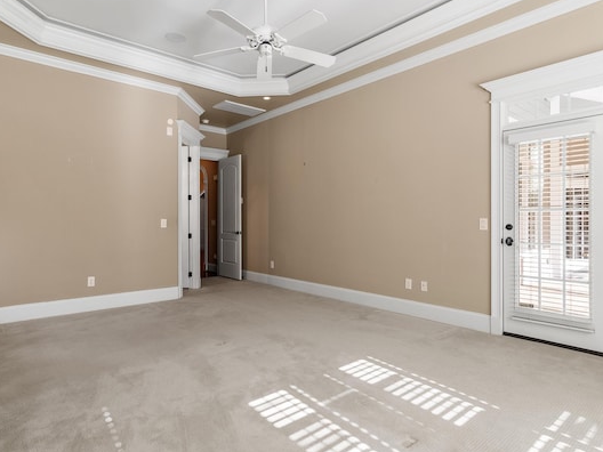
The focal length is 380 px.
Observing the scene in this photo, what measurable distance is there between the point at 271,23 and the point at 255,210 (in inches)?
142

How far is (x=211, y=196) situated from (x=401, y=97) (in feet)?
15.8

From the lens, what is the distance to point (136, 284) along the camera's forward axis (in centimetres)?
514

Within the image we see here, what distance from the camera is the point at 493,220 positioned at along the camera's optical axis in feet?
12.9

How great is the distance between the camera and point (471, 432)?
2092mm

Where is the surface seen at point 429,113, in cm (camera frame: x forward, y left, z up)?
(444, -147, 129)

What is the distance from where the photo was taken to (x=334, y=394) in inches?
99.0

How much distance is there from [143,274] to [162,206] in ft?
3.33

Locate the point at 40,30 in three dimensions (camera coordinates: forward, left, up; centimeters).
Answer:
(396, 280, 210)

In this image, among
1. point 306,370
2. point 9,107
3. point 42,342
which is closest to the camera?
point 306,370

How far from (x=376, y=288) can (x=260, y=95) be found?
10.9ft

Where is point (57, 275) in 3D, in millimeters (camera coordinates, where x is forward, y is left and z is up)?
(4500, 2972, -605)

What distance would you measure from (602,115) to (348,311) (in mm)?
3155

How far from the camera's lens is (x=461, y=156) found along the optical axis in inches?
165

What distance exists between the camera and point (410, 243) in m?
4.65

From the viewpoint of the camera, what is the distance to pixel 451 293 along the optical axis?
425 cm

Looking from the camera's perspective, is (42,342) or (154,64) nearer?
(42,342)

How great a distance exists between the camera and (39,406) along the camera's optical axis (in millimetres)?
2255

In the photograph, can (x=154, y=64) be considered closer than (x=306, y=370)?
No

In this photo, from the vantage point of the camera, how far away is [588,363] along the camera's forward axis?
3101 mm

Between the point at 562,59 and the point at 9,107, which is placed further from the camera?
the point at 9,107

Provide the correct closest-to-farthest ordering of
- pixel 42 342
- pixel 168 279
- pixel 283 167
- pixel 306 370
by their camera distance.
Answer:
1. pixel 306 370
2. pixel 42 342
3. pixel 168 279
4. pixel 283 167

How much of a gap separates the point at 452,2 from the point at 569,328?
317cm
